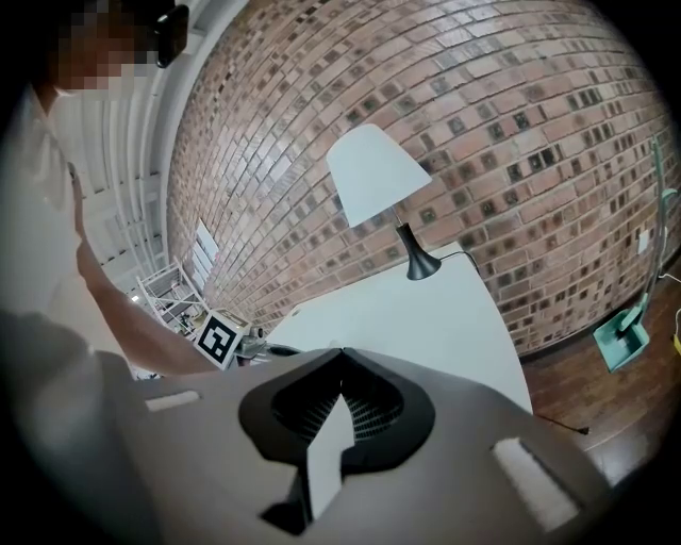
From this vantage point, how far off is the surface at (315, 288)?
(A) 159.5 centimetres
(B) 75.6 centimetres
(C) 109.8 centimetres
B
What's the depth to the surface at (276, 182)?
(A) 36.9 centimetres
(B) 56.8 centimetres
B
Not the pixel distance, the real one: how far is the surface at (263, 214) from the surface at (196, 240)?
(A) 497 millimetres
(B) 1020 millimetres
B
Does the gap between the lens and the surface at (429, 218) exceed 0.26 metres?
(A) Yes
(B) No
A
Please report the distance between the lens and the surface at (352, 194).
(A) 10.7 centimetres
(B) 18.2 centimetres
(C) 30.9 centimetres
C
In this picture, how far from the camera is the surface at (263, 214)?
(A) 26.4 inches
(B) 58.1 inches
A
